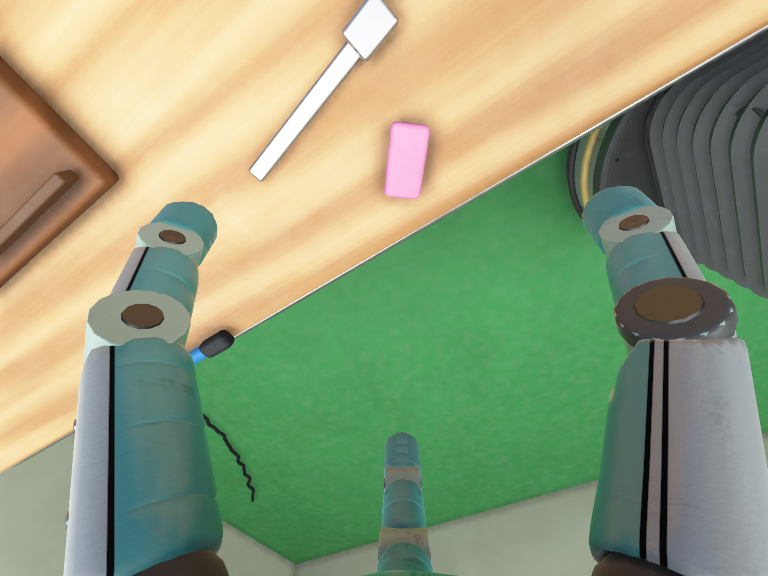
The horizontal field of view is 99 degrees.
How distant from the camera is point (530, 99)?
219 millimetres

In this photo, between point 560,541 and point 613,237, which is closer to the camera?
point 613,237

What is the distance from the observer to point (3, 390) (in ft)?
1.231

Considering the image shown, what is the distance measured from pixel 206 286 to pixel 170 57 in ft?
0.567

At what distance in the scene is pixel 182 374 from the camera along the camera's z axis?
2.50 inches

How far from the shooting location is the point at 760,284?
61.7 cm

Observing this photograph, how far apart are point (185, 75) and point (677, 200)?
0.906 meters

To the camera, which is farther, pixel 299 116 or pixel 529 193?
pixel 529 193

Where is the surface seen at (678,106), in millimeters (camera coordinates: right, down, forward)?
(552, -340, 615)

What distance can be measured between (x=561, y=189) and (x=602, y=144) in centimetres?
27.3

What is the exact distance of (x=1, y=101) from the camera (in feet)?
0.689

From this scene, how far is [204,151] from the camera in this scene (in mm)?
241

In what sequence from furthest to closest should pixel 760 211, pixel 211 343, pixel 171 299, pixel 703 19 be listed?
pixel 760 211 → pixel 211 343 → pixel 703 19 → pixel 171 299

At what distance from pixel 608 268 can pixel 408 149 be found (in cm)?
16.9

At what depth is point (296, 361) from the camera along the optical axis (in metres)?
1.387

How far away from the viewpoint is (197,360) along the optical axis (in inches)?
12.87

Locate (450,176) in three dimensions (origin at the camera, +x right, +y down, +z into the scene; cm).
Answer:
(5.0, -8.3, 24.5)

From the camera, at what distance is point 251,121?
0.230m

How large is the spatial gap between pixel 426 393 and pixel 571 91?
4.544 ft

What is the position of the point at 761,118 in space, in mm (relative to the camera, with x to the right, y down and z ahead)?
(550, -247, 479)

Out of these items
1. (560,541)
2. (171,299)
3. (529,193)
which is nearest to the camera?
(171,299)

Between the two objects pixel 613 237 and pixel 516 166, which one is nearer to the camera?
pixel 613 237

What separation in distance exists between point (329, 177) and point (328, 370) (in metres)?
1.255
